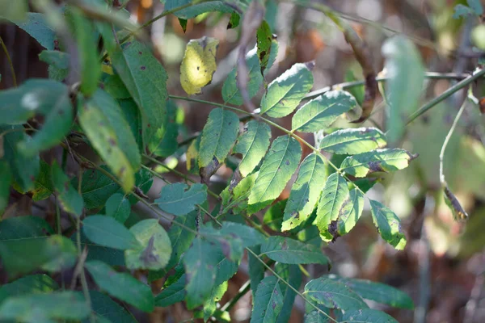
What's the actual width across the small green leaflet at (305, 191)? 0.015 metres
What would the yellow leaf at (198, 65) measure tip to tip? 0.035 metres
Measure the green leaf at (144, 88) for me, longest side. 0.055 metres
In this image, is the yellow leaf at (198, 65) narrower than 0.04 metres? yes
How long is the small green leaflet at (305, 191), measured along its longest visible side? 0.044 metres
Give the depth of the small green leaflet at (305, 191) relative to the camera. 0.402 metres
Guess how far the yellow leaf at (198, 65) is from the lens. 0.427 metres
